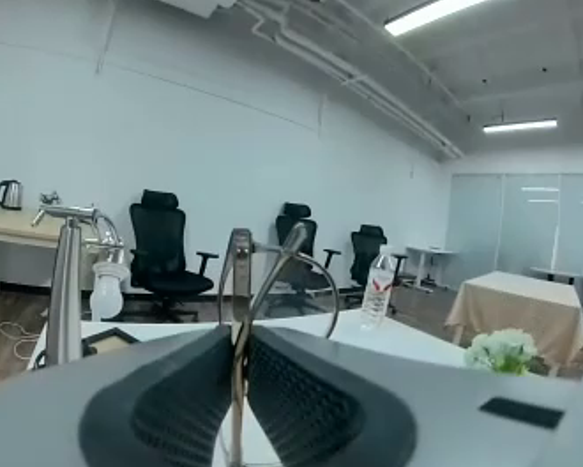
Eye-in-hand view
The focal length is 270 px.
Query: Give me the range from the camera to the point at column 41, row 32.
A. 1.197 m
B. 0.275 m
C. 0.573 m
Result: A
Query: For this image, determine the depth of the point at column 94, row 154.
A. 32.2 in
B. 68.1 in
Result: B
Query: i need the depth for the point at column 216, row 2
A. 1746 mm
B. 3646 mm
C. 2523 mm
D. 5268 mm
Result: A
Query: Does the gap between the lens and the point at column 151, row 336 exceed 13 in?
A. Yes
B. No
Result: A
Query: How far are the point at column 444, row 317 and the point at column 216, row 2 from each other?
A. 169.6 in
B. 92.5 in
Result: A
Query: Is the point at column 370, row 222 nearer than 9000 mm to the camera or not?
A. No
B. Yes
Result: B
